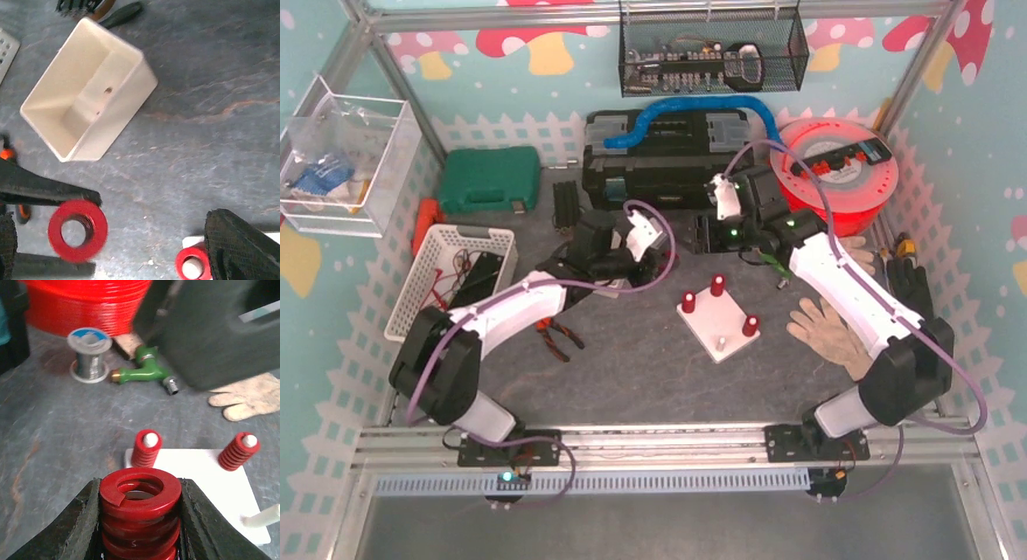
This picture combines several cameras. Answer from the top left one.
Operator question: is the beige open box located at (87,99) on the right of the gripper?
no

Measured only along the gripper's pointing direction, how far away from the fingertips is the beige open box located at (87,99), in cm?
About 30 centimetres.

